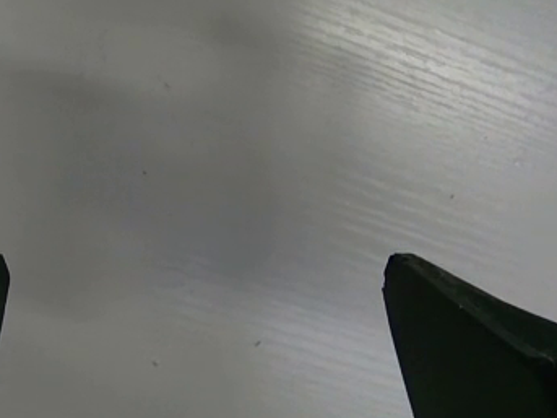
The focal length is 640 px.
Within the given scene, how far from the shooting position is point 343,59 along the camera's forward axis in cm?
21.9

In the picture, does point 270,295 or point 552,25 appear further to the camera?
point 270,295

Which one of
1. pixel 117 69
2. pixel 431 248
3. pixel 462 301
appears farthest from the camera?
pixel 431 248

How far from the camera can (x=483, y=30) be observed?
217 mm

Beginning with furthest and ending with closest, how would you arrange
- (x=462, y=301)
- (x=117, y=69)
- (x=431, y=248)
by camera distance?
(x=431, y=248), (x=117, y=69), (x=462, y=301)

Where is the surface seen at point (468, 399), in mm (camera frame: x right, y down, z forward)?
(31, 31, 110)

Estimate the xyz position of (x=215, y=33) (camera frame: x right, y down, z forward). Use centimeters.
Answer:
(-2.2, -6.0, 21.5)

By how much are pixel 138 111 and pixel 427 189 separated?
106 mm

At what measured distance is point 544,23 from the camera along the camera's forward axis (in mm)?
217

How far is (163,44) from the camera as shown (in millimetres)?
215

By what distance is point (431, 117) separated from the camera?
225 millimetres

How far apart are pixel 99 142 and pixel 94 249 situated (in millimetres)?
41

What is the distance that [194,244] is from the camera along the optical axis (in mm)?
236

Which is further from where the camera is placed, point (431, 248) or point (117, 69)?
point (431, 248)

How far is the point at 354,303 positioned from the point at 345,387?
0.116ft

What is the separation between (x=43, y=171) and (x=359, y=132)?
115mm

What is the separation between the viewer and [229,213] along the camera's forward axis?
0.765 ft

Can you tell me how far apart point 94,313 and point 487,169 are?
15.4cm

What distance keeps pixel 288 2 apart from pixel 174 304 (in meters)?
0.118

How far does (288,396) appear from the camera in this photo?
0.255m

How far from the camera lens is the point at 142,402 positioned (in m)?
0.255

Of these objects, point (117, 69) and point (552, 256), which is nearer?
point (117, 69)

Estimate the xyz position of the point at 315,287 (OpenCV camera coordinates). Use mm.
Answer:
(13, 29, 242)
